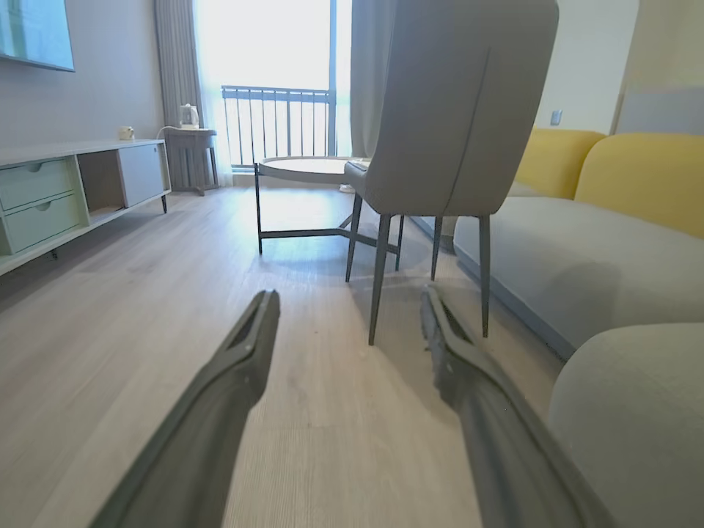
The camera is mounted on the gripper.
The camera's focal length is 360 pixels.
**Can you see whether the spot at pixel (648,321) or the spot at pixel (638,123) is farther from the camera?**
The spot at pixel (638,123)

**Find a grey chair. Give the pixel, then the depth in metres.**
(449,109), 0.85 m

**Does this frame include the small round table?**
Yep

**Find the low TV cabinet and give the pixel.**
(1,213)

